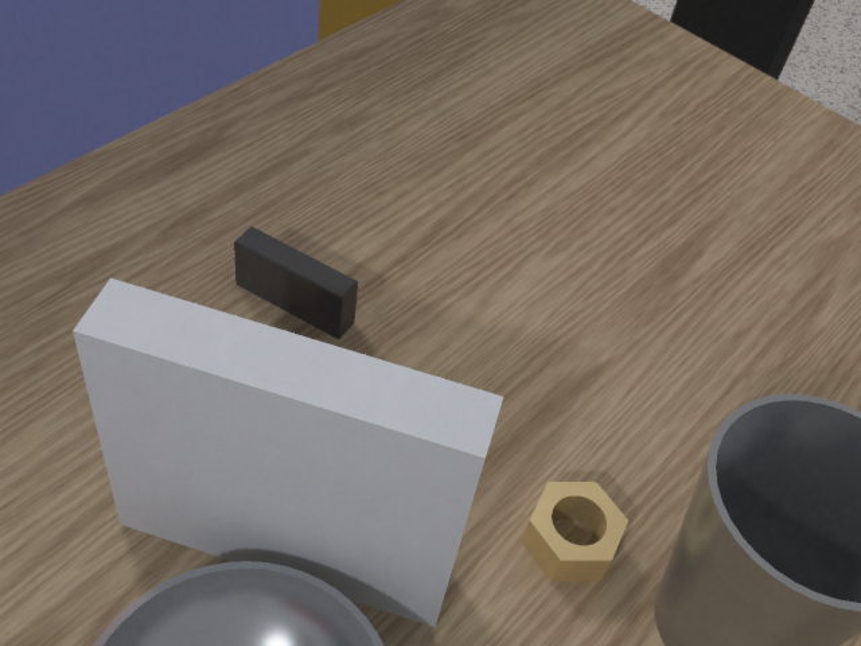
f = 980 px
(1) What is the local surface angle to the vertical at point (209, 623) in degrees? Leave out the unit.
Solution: 49
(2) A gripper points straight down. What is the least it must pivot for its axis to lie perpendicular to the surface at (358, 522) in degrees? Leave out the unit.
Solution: 90
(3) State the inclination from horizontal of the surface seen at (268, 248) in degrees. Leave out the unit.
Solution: 1
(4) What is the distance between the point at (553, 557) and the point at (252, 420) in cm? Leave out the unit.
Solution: 15.6
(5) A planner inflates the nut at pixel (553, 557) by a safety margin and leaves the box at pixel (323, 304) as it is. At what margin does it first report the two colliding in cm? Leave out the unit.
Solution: 13.2
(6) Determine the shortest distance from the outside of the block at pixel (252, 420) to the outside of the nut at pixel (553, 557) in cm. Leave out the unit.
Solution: 3.6
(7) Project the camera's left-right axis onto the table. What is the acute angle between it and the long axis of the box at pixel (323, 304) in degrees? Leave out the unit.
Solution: 30
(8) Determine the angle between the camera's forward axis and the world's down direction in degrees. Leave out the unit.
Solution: 41
